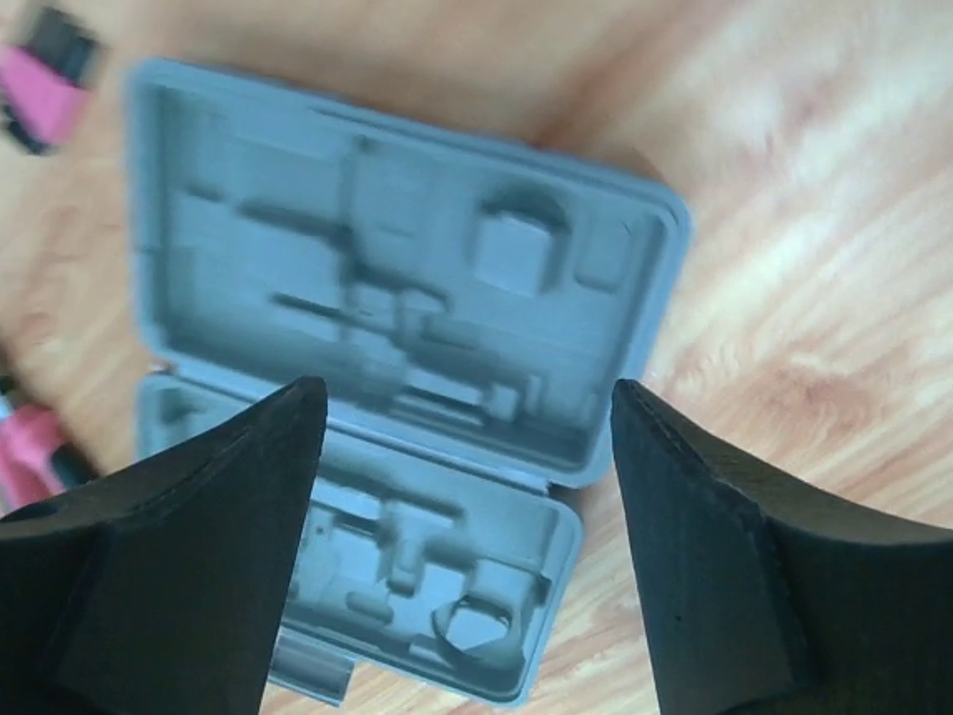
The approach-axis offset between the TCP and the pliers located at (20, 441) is 7.3 cm.
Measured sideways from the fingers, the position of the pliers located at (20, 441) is 22.6 cm to the left.
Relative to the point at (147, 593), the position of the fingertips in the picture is higher.
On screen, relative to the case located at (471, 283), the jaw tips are lower.
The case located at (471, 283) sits 10.0 cm from the gripper's fingertips.
